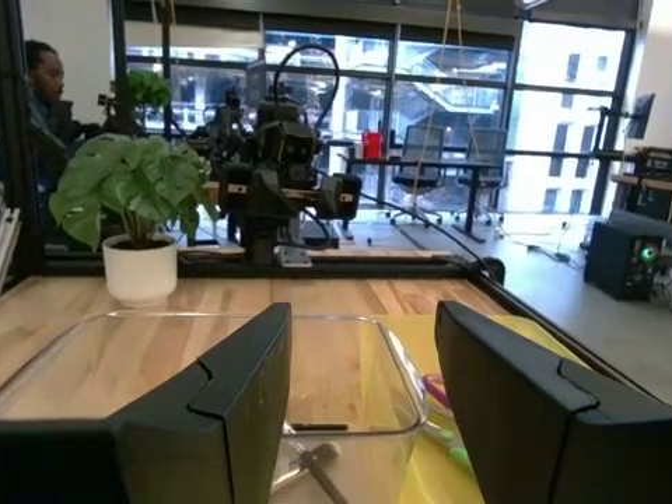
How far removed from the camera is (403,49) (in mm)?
4371

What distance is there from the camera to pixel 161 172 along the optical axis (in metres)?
0.540

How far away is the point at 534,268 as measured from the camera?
3.990m

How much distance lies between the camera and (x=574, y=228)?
459.2cm

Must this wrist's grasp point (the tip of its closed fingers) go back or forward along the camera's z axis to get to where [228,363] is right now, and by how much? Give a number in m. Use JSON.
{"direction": "back", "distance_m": 0.035}

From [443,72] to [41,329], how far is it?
454.4 centimetres

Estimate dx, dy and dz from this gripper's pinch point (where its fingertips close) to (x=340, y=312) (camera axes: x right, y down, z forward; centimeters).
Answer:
(-0.3, 6.8, 53.8)

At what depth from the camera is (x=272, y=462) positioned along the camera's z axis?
87 mm

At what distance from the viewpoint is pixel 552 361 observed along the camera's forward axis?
74mm

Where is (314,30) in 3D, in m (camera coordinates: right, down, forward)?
(-0.205, -2.084, 4.259)

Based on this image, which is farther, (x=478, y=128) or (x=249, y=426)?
(x=478, y=128)

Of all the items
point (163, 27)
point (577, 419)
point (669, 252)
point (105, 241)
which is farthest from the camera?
point (163, 27)

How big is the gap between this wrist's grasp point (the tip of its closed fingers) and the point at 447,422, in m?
0.342

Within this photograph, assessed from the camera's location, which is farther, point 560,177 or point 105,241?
point 560,177

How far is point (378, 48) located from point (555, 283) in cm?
266.5

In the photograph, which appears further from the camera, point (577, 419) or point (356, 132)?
point (356, 132)

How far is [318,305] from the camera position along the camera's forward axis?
0.665 m

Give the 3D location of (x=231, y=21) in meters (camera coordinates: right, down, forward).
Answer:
(-0.937, -2.067, 4.056)

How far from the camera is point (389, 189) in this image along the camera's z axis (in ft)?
15.991

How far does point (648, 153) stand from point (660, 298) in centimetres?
109.1

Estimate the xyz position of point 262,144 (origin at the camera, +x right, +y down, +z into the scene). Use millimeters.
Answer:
(-98, -143, 608)

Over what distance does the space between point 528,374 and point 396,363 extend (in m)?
0.256

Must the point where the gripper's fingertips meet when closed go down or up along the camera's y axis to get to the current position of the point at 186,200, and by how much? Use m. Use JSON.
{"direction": "up", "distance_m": 0.081}

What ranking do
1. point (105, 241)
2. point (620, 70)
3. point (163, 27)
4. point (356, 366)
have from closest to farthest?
point (356, 366) < point (105, 241) < point (163, 27) < point (620, 70)

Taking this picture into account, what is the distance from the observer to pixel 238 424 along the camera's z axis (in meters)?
0.065

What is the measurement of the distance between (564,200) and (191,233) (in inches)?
194.40

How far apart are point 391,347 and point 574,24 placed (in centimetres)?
512.5
